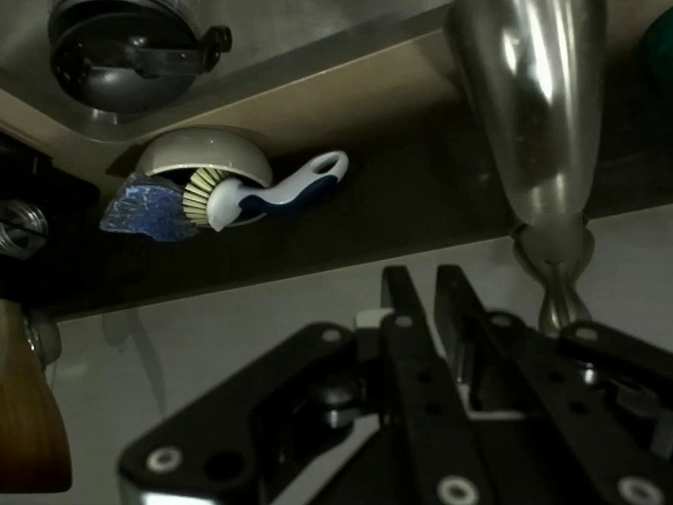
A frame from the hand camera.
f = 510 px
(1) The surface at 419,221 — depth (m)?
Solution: 0.486 m.
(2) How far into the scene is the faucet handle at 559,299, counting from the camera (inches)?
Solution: 12.2 in.
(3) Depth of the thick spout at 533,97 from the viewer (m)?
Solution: 0.164 m.
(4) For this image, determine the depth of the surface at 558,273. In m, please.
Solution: 0.318 m.
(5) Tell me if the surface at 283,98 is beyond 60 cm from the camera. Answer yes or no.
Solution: No.
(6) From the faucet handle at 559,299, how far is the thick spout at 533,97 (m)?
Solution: 0.180 m.
